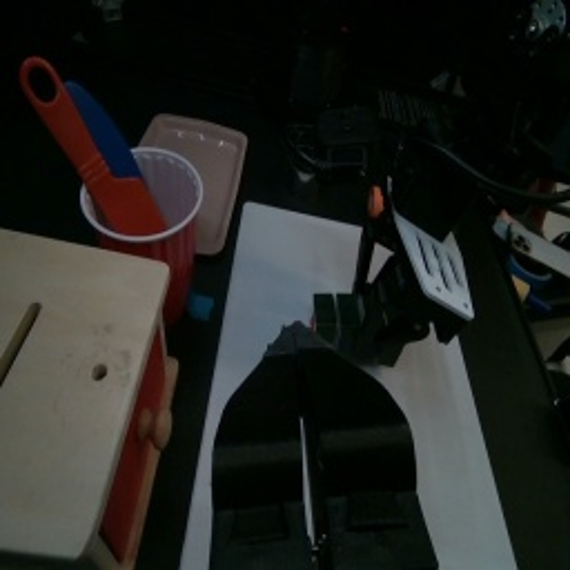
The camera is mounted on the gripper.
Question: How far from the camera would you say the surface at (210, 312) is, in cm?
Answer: 37.6

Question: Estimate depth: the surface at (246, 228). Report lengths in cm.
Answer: 44.6

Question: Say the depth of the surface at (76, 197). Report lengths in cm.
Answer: 43.8

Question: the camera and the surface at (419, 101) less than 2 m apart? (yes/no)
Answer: yes

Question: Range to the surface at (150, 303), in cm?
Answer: 23.5

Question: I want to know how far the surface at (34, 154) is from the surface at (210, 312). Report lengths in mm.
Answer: 318

